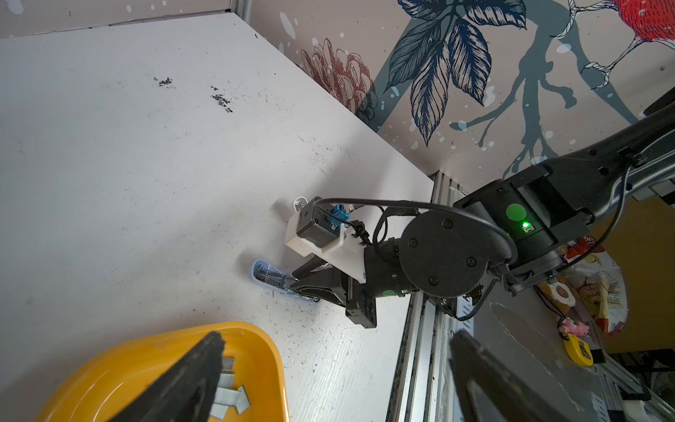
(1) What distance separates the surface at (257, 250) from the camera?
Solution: 13.4 inches.
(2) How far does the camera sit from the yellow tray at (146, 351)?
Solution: 7.9 inches.
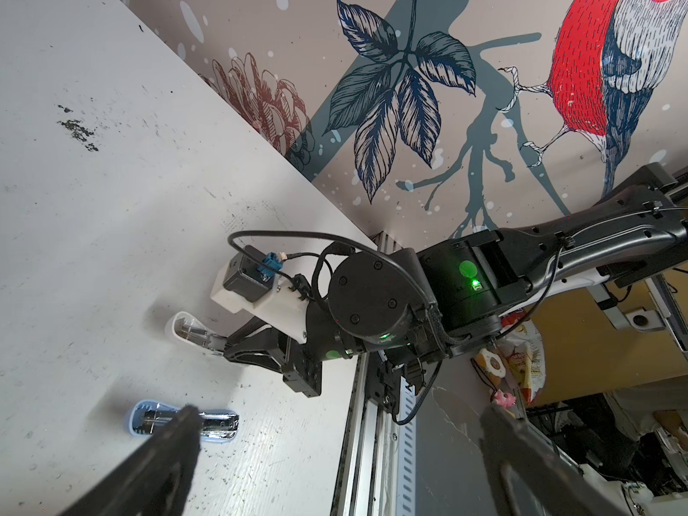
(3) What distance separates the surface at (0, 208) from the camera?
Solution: 10.6 inches.
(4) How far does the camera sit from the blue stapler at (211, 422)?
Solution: 11.5 inches.
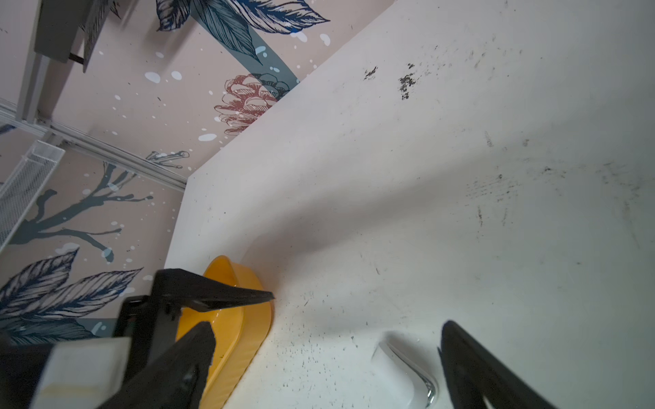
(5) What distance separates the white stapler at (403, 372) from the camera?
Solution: 8.2 inches.
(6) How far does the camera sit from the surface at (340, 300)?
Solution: 12.0 inches.
